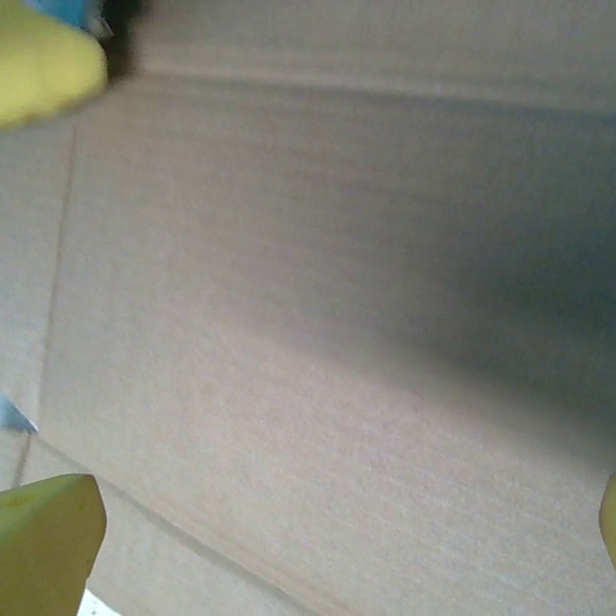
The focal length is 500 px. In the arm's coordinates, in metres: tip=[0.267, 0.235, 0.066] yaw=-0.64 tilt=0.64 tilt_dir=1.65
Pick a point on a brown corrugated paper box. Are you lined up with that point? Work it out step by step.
Brown corrugated paper box: at (325, 288)
Spot straight below the gripper: (435, 436)
Offset right in the image ≈ -0.034 m
Offset up in the image ≈ 0.043 m
Image right, in the arm's axes = (cos(yaw), sin(yaw)) = (cos(-0.64), sin(-0.64)) = (0.802, -0.597)
Image up, in the arm's axes = (-sin(yaw), cos(yaw)) = (0.597, 0.802)
Move = offset right * image right + offset up * image up = -0.034 * (0.802, -0.597) + 0.043 * (0.597, 0.802) = (-0.002, 0.055) m
Target = tip + move = (0.267, 0.235) + (-0.002, 0.055) = (0.265, 0.290) m
Distance to move = sqrt((-0.002)^2 + 0.055^2) = 0.055 m
Lined up (within 0.02 m)? 0.055 >= 0.02, so no
